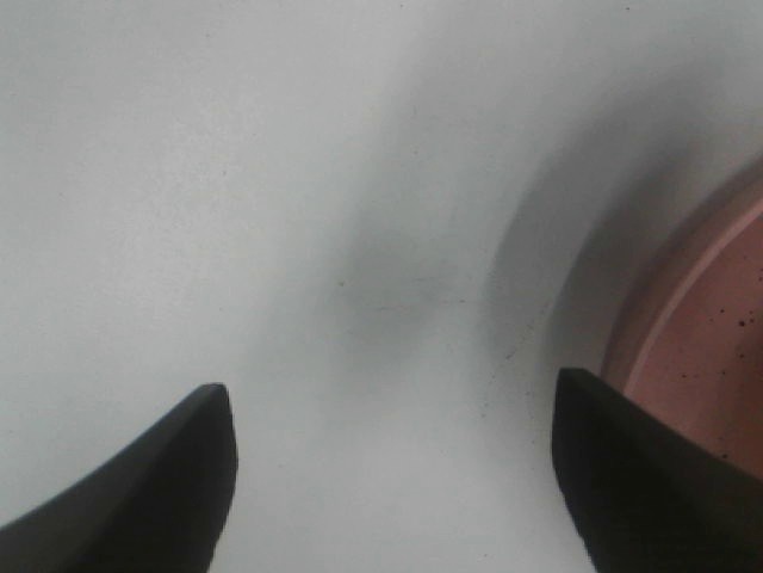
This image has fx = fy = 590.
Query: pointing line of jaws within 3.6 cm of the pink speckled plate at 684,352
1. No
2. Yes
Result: 1
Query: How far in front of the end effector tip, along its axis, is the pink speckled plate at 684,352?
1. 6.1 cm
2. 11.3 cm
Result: 1
